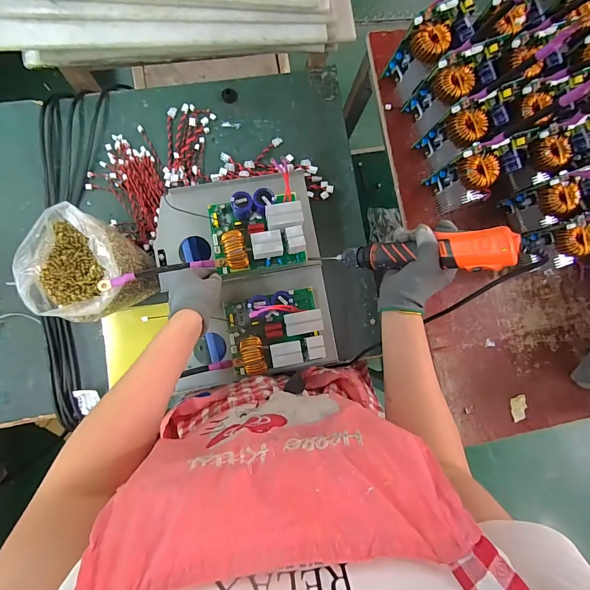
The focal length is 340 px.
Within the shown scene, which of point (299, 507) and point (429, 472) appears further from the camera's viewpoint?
point (429, 472)

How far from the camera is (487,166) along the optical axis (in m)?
0.52

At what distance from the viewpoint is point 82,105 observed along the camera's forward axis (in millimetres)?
657

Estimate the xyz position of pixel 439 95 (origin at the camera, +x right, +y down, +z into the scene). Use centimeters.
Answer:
(23.1, -32.0, 54.3)

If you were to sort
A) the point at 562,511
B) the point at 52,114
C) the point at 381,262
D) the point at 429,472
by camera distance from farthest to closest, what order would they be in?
the point at 562,511 > the point at 52,114 > the point at 381,262 > the point at 429,472

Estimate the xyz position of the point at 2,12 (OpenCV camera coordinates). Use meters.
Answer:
(-0.497, -0.482, 0.575)

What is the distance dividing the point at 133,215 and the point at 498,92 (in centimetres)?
64.9

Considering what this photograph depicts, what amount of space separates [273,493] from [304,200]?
0.48 metres

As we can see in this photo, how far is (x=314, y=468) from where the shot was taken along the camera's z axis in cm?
24.7

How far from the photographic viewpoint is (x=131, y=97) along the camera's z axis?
667mm

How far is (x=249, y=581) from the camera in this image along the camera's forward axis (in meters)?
0.19

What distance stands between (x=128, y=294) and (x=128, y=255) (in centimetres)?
6.6

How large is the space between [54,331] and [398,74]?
0.78 meters

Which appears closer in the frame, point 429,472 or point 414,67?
point 429,472

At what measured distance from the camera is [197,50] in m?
0.64

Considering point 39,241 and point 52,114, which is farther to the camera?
point 52,114

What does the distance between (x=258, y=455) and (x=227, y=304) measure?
33.2 centimetres

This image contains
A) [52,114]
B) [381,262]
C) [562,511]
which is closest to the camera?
[381,262]

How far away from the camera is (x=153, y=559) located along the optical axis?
19.0cm

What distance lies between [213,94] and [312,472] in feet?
2.34

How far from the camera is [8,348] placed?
0.61m

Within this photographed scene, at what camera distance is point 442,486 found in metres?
0.24

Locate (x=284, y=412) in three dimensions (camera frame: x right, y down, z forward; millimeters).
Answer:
(-11, 120, 346)
